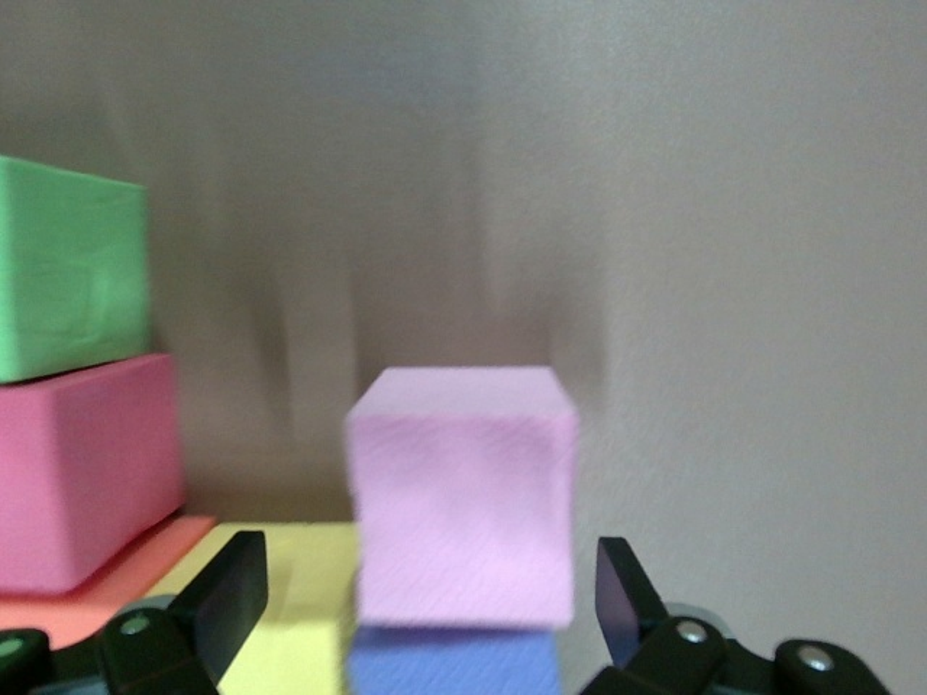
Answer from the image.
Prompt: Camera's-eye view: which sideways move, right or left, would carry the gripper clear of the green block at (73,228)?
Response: right

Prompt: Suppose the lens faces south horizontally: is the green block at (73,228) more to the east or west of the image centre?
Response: east

